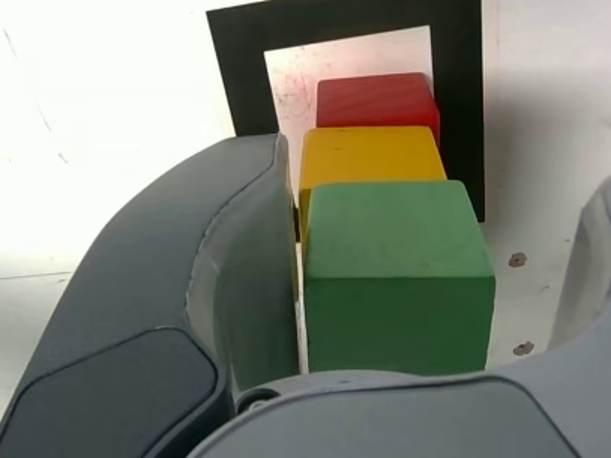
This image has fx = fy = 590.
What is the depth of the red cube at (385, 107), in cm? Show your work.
True span ~ 4.1 cm
Edges: (316, 105), (438, 110)
Span in the image = sqrt((438 - 316)**2 + (110 - 105)**2) = 122 px
Distance from the camera = focal length * true span / span in the image = 590 * 4.1 / 122 = 19.8 cm
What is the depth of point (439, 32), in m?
0.21
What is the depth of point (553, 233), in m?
0.25
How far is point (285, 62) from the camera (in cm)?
22.2
